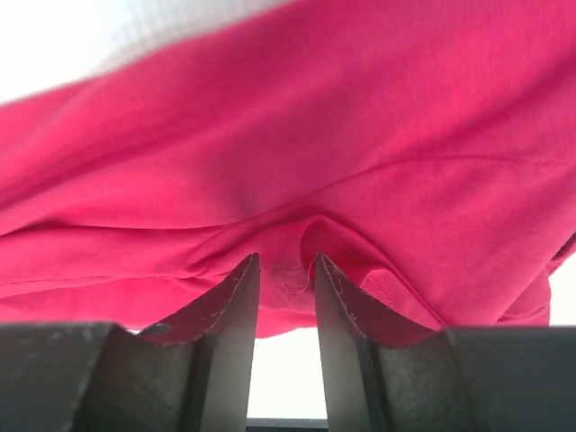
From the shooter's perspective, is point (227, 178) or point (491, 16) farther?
point (227, 178)

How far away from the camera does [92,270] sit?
18.7cm

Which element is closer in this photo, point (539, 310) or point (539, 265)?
point (539, 265)

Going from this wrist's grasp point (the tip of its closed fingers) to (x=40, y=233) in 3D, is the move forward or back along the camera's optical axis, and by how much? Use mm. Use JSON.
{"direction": "forward", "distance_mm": 31}

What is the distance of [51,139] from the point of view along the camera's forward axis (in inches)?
6.11

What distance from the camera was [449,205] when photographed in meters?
0.137

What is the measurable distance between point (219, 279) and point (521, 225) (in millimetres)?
139

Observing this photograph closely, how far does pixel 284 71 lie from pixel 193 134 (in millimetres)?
46

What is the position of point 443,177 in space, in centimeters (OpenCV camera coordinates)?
(5.9, -1.6, 13.3)

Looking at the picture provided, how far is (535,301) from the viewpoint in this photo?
0.530 ft

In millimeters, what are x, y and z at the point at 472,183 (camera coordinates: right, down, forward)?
(68, -14, 129)

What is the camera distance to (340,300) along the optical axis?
9.4 centimetres

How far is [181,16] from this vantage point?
5.24 inches

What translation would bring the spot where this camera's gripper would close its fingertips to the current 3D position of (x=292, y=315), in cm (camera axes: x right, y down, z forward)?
(0.4, 3.7, 5.5)

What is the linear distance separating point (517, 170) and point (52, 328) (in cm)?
13.7

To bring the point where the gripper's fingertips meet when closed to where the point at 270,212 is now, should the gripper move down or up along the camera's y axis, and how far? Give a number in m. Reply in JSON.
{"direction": "up", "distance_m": 0.021}

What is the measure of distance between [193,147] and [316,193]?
56 millimetres

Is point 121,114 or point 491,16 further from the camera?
point 121,114

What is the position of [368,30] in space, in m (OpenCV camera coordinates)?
(0.027, -0.064, 0.116)

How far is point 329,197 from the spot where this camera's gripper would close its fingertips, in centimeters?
3.3

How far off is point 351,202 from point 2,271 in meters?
0.194

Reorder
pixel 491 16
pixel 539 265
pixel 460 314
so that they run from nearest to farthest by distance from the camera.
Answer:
pixel 491 16
pixel 539 265
pixel 460 314

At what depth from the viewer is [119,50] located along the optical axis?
0.143 meters

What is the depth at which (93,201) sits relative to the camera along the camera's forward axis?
6.45 inches

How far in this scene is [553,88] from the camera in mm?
108

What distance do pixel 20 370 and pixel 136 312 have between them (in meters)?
0.201

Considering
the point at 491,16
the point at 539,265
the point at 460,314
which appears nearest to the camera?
the point at 491,16
